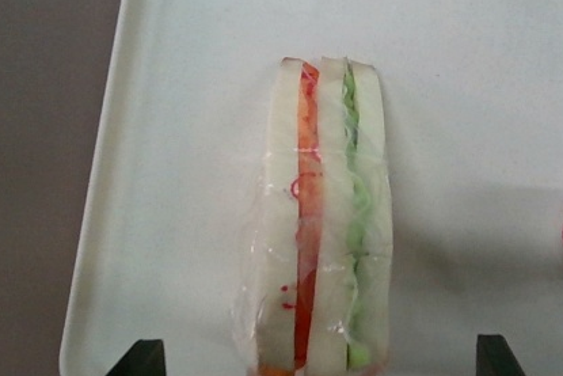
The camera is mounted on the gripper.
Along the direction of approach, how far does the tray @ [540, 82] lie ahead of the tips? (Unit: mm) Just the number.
104

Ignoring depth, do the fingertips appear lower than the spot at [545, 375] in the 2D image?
no

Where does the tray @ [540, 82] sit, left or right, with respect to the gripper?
right

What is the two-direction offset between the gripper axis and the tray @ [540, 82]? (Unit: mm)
102 to the right, 70 up

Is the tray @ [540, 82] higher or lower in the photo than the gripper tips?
higher

